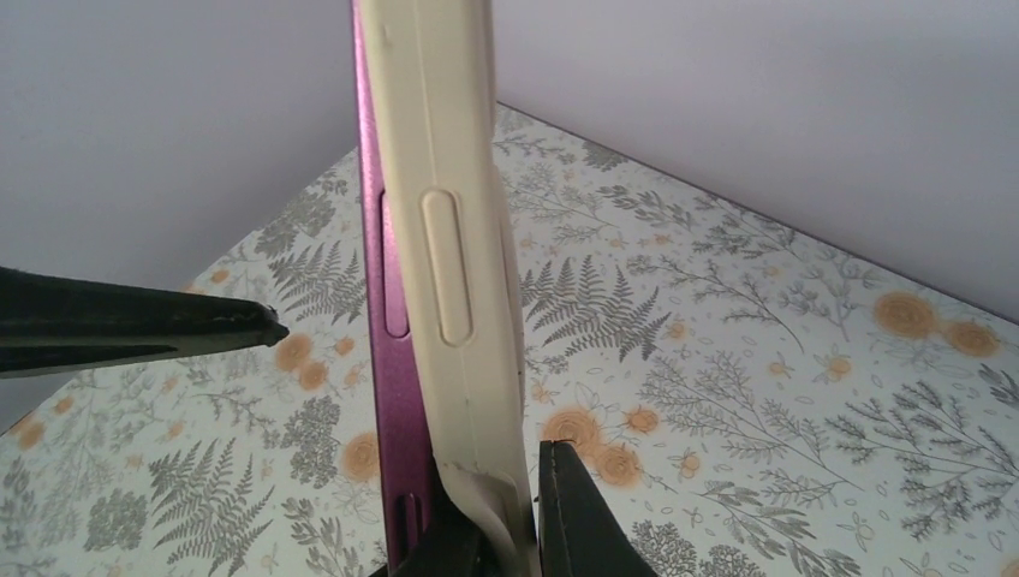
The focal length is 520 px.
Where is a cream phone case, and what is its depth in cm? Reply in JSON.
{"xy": [425, 35], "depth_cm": 4.9}
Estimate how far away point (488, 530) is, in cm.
6.8
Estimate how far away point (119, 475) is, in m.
0.480
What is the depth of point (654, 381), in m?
0.402
